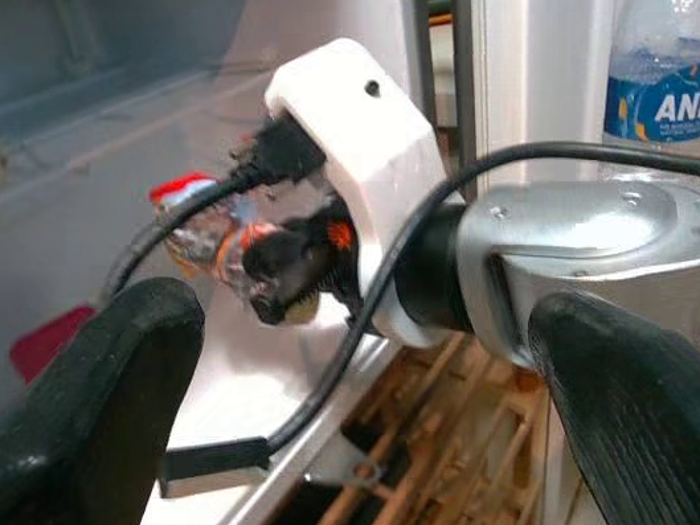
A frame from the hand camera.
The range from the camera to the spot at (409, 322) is 19.1 centimeters.
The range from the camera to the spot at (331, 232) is 18.5 centimeters.
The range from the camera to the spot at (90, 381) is 6.4 centimeters.
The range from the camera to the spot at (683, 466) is 6.5 centimeters.
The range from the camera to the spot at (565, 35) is 29.2 centimeters.
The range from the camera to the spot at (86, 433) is 6.0 centimeters.
